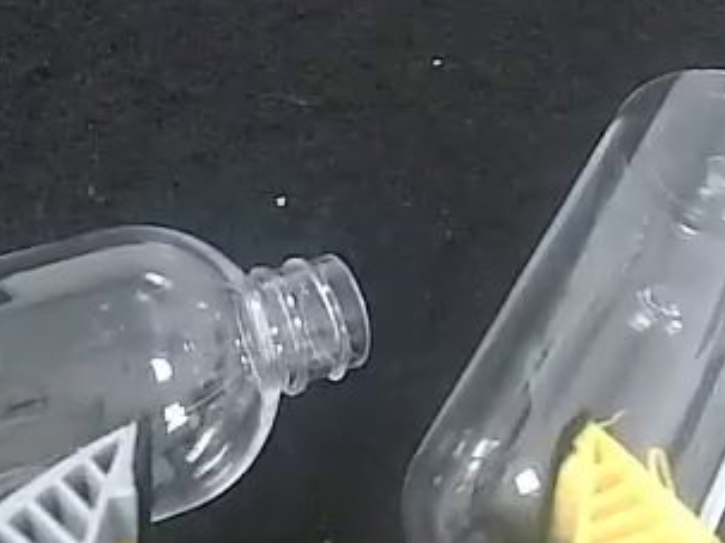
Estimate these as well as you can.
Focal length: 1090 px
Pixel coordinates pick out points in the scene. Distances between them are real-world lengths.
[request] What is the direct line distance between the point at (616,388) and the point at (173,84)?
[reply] The 3D distance between the point at (616,388) and the point at (173,84) comes to 105 mm.
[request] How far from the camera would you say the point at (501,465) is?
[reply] In camera coordinates, the point at (501,465) has a depth of 151 mm.
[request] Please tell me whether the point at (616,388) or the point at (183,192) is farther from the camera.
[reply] Of the point at (616,388) and the point at (183,192), the camera is farther from the point at (183,192).
